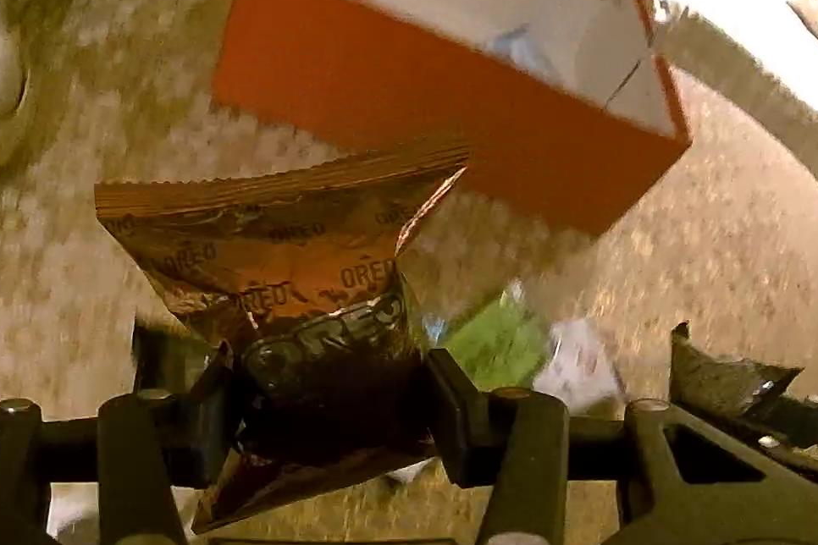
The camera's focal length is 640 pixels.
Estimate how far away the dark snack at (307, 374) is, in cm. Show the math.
Real size ≈ 7.1 cm
Edges: (280, 173), (324, 490)
Apparent size = √((324 − 280)² + (490 − 173)²) = 320 px
Depth = focal length × real size / apparent size = 640 × 7.1 / 320 = 14.2 cm
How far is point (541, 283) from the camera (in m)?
0.383
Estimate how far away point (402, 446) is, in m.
0.133
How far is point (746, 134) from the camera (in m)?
0.595
